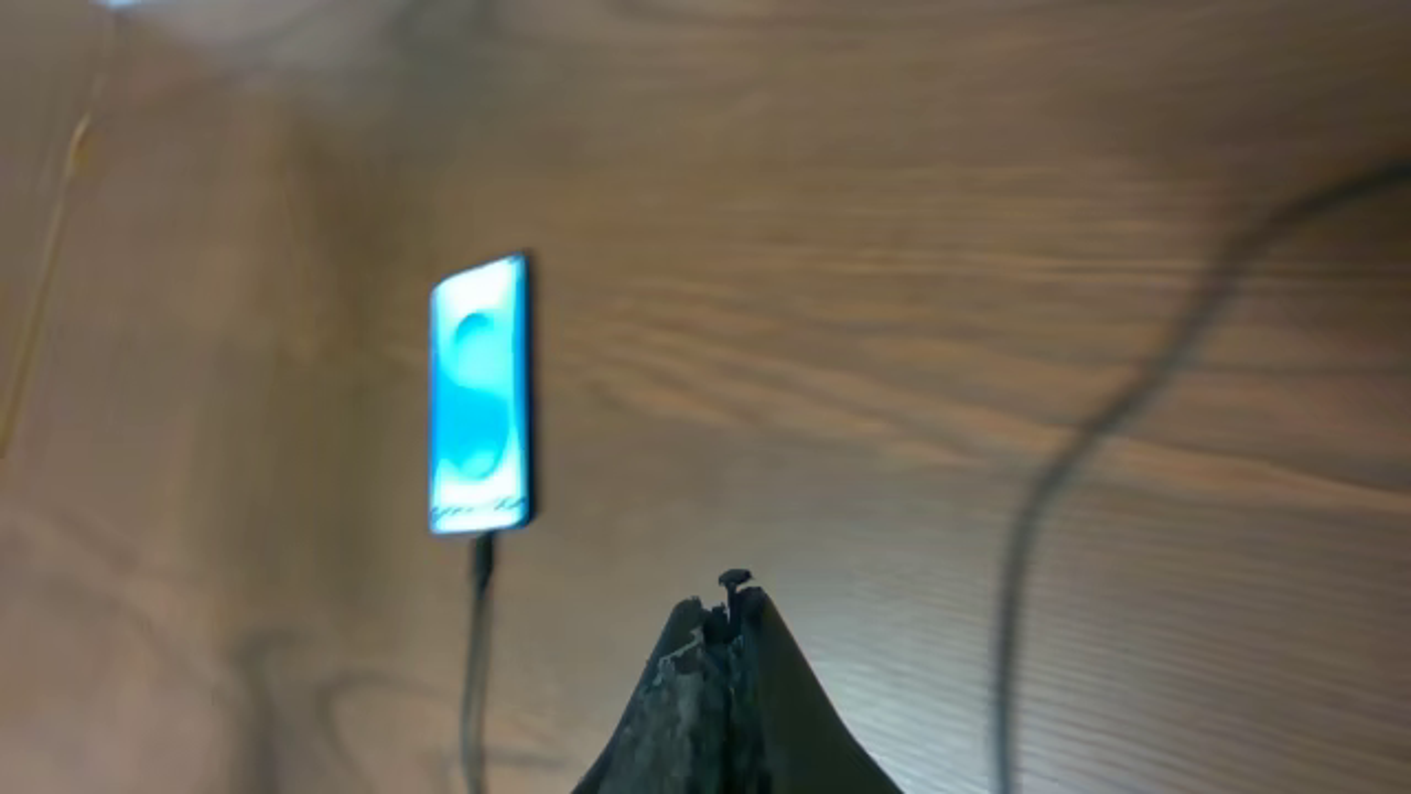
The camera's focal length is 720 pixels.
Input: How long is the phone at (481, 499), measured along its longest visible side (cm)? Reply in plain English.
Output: The length of the phone at (481, 499) is about 15 cm.
